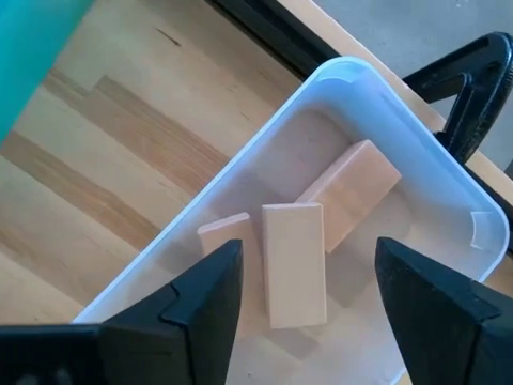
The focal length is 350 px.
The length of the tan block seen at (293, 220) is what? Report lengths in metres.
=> 0.063
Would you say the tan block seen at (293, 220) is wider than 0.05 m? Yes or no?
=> No
